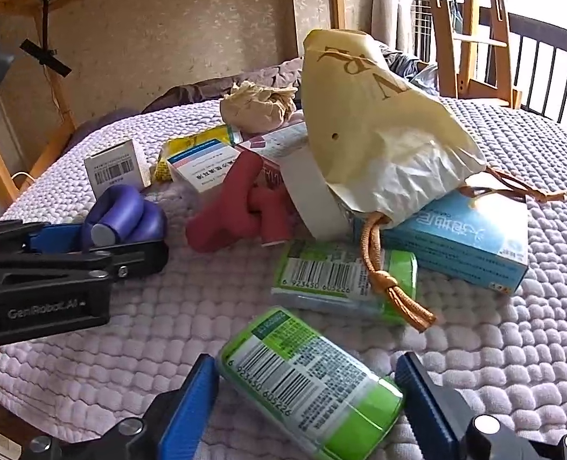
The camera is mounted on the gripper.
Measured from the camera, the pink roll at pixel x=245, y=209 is 162 millimetres away.
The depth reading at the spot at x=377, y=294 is 131 millimetres.
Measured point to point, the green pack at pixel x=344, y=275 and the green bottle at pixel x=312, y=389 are 57 millimetres apart.
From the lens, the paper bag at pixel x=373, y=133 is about 153 millimetres away.
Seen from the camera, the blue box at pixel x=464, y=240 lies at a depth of 140 millimetres.
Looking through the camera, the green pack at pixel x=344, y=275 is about 141 millimetres away.
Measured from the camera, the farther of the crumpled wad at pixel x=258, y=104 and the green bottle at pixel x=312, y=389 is the crumpled wad.
